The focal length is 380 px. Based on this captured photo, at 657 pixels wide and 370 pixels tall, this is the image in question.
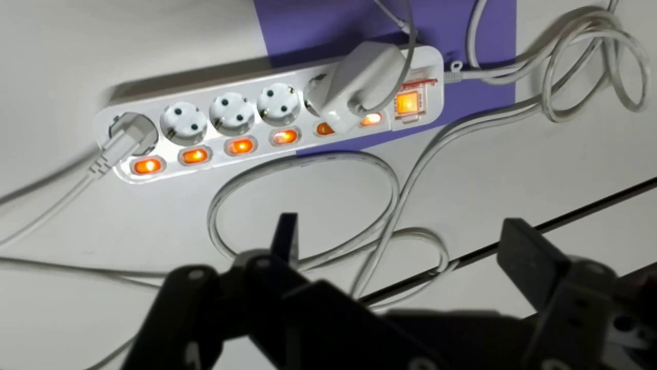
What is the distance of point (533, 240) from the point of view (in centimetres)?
13.6

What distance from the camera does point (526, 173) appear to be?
48.0 cm

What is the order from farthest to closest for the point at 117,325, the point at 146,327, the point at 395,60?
the point at 117,325 → the point at 395,60 → the point at 146,327

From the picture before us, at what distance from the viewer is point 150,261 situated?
1.369 ft

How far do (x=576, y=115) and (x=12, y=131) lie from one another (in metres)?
0.587

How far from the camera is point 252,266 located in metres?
0.113

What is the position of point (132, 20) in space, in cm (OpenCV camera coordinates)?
(-16.9, -14.2, 32.2)

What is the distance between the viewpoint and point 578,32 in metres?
0.381

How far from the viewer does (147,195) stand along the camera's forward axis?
38.5 cm

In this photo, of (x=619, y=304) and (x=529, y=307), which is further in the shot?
(x=529, y=307)

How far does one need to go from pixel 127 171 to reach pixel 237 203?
114 mm

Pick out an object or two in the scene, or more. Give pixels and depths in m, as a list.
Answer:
- white plug (123, 141): 0.304 m
- white power strip (277, 149): 0.357 m
- bulky white adapter (367, 77): 0.266 m
- large lit main switch (408, 103): 0.360 m

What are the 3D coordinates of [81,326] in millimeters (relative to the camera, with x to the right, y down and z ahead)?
(-285, 160, 431)

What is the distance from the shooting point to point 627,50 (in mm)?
437

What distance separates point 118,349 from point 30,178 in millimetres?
229

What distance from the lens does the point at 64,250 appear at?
390 mm

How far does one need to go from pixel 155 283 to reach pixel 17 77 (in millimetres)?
240

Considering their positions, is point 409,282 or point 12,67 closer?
point 12,67
